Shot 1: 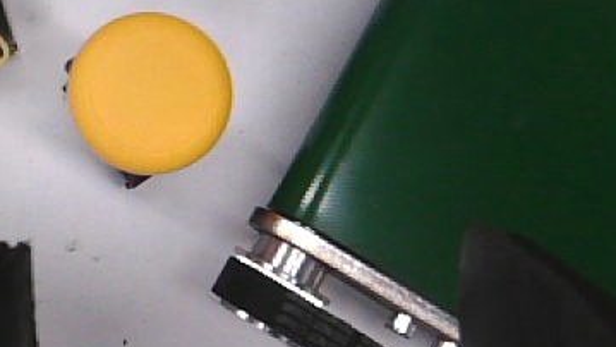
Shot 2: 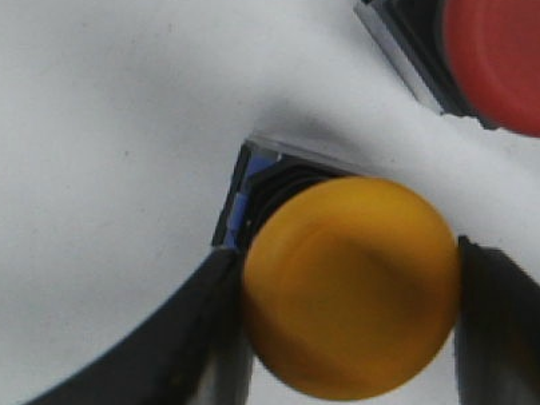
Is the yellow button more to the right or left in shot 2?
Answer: right
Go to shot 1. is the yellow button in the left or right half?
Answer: left
